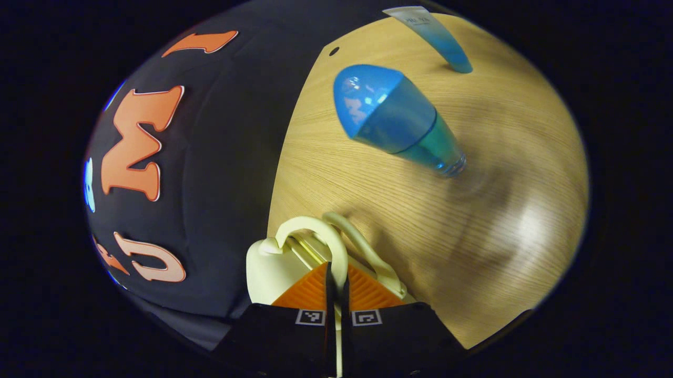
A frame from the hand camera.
**Which is nearer to the camera, would you say: the point at (387, 281) or the point at (365, 302)?**
point at (365, 302)

**Would you say the point at (353, 289) is behind the point at (288, 314), depth-wise, from the camera's view? (yes/no)**
yes

**What distance separates the point at (377, 302) from the point at (353, 289) (meters)? Just the number.**
0.020

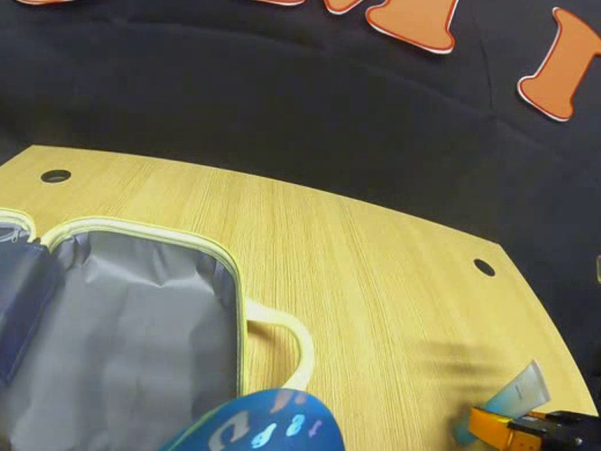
**Which is nearer to the camera, would you say: the point at (197, 349) or the point at (383, 233)?**
point at (197, 349)

**Would you say the point at (312, 317) is behind the wooden worktop near (377, 254), depth-wise, from the camera's view? (yes/no)**
no

**What distance separates the wooden worktop near (377, 254) from the point at (256, 227) (meters)? Just the number.**
0.203

